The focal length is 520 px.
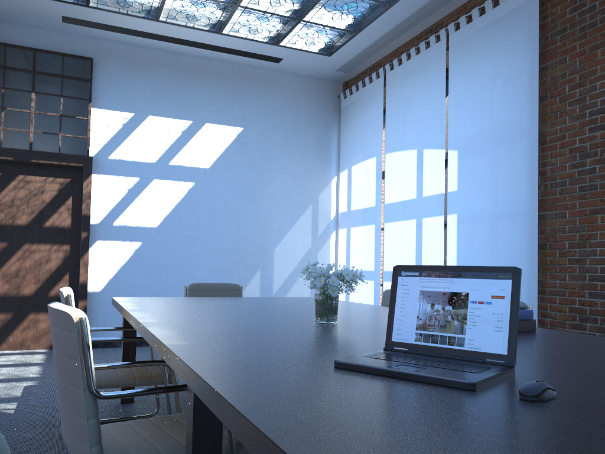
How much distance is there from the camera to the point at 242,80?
7.56m

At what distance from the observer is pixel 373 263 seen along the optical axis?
23.1 feet

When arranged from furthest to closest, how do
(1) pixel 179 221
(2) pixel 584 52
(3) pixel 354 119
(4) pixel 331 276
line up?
(3) pixel 354 119 → (1) pixel 179 221 → (2) pixel 584 52 → (4) pixel 331 276

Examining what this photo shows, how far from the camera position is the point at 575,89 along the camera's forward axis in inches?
171

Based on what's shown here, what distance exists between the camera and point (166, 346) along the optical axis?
1.71 metres

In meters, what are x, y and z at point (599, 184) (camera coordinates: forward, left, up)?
(4.12, -2.34, 0.50)

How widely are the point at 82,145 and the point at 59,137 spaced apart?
0.89 ft

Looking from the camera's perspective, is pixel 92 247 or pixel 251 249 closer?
pixel 92 247

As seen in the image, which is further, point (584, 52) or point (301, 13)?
point (301, 13)

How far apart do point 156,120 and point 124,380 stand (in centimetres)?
476

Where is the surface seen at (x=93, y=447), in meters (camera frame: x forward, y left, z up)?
(1.74, 0.69, -0.66)

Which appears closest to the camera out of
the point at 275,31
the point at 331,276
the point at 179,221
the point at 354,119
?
the point at 331,276

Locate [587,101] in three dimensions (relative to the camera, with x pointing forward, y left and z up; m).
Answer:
(4.24, -2.31, 1.19)

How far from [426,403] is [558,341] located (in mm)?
1247

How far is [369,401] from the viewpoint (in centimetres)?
105

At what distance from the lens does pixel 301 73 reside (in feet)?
25.7

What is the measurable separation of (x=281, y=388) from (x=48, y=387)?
4.10 meters

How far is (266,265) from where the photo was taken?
7.63m

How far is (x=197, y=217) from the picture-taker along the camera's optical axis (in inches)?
285

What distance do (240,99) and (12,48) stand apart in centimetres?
289

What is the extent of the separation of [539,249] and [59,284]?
553 centimetres

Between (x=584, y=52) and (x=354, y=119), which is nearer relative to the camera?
(x=584, y=52)

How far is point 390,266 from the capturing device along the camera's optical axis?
6652 millimetres
